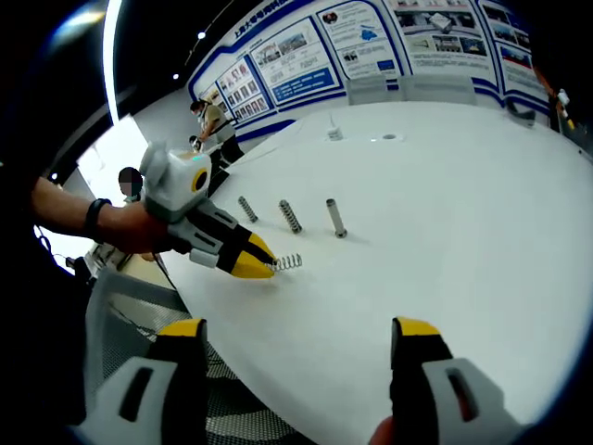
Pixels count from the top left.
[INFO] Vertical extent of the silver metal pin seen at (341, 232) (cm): 5.7
